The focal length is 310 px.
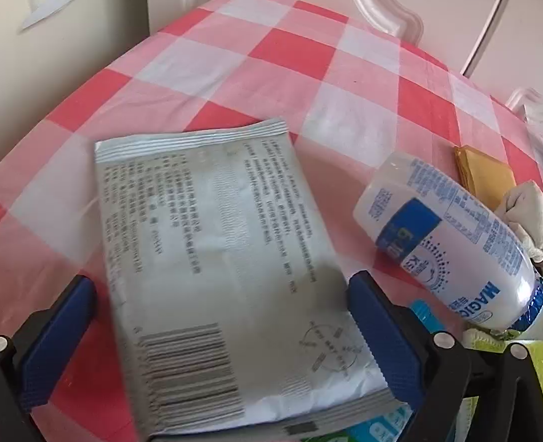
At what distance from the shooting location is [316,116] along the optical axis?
0.172 m

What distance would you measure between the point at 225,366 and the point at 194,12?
26.3 cm

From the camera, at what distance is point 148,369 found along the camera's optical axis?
8.6 centimetres

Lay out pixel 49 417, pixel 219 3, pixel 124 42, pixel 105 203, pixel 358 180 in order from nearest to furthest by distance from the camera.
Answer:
pixel 49 417
pixel 105 203
pixel 358 180
pixel 219 3
pixel 124 42

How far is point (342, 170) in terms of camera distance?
0.156 metres

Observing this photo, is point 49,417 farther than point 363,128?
No

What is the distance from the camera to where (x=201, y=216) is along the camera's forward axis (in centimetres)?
12.4

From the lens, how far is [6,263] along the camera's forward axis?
0.327 ft

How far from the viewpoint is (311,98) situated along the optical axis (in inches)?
7.06

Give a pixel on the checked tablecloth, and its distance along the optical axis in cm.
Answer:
(273, 60), 19.4 cm

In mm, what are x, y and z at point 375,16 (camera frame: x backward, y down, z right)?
(-247, -198, 113)

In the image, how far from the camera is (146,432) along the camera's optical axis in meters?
0.073

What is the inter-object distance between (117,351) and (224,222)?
0.067 meters

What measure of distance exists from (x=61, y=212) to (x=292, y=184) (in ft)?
0.357

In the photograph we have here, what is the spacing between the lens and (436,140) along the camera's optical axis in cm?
18.4

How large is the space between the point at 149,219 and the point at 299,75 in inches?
5.41

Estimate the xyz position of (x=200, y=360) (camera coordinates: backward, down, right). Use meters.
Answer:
(-0.092, 0.046, -0.022)

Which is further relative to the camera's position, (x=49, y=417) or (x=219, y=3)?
(x=219, y=3)
